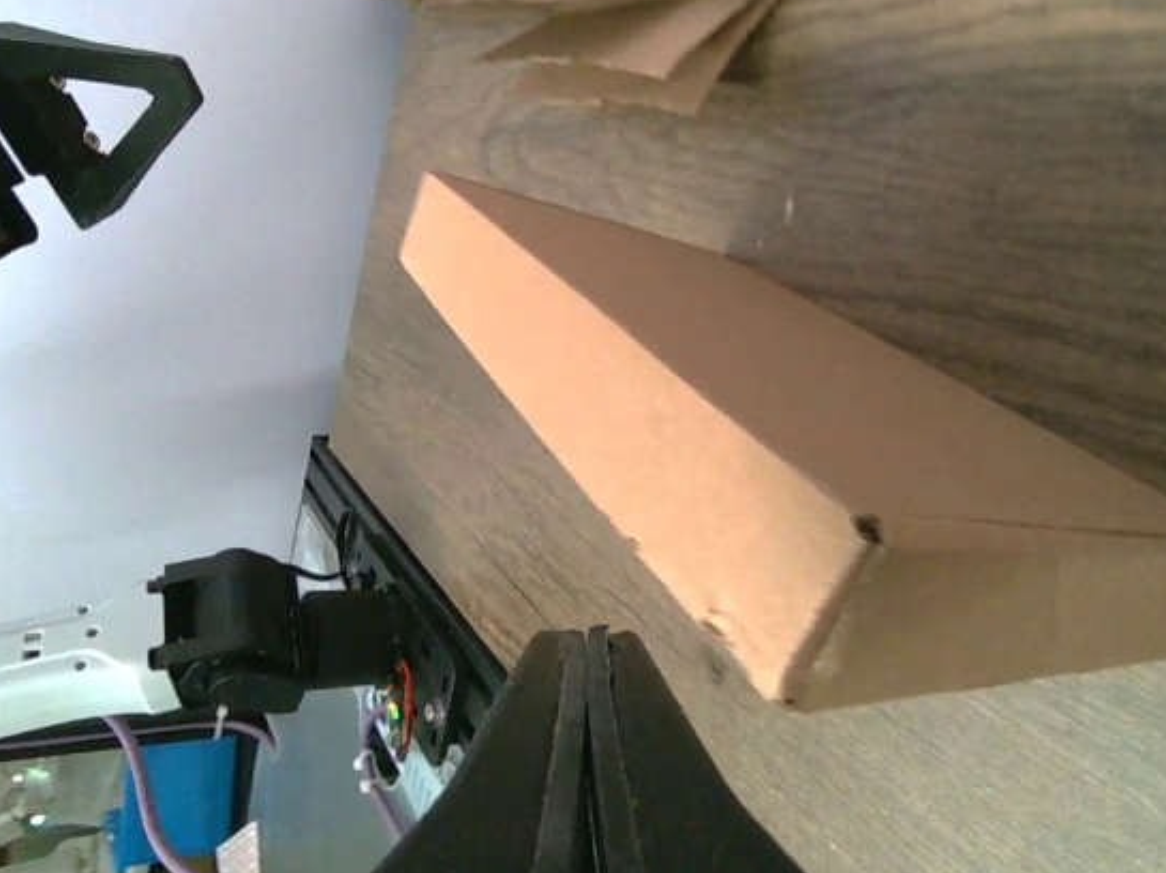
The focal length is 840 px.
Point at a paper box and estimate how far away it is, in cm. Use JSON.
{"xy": [871, 527], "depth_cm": 11.0}
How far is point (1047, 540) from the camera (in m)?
0.129
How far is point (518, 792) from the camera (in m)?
0.060
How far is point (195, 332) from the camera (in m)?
0.752
